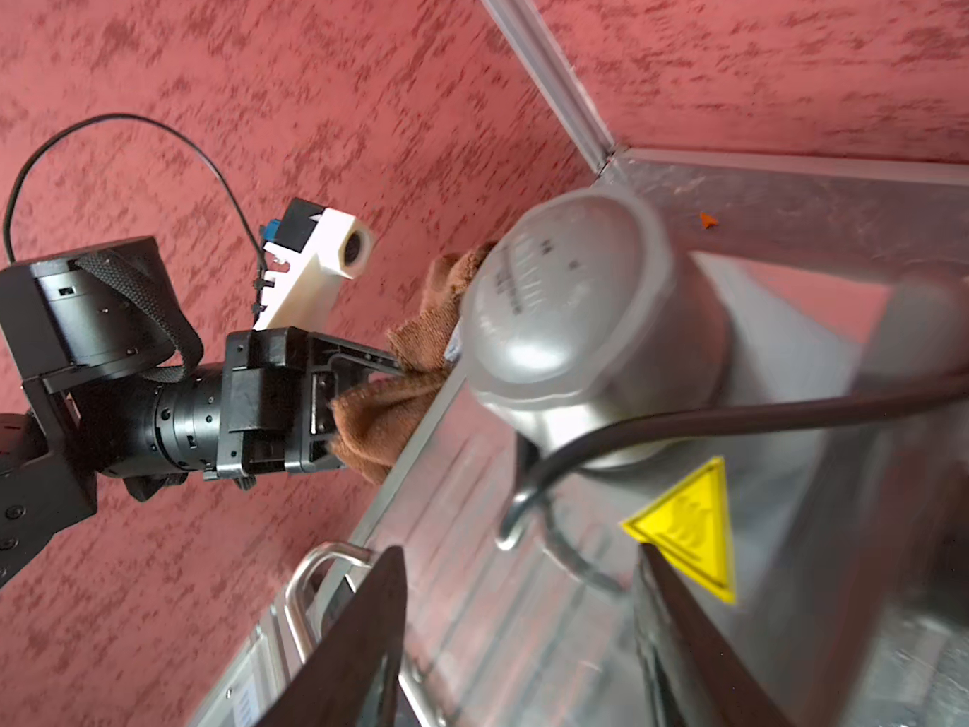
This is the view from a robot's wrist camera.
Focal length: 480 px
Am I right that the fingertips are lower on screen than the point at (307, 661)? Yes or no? No.
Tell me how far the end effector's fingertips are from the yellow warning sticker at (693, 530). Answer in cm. I estimate 5 centimetres.
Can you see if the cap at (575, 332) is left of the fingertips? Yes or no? no
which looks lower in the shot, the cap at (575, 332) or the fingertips The fingertips are lower in the shot.
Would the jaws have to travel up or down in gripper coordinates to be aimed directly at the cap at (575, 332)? It's up in the gripper's frame.
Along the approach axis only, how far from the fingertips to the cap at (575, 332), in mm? Close to 42 millimetres.
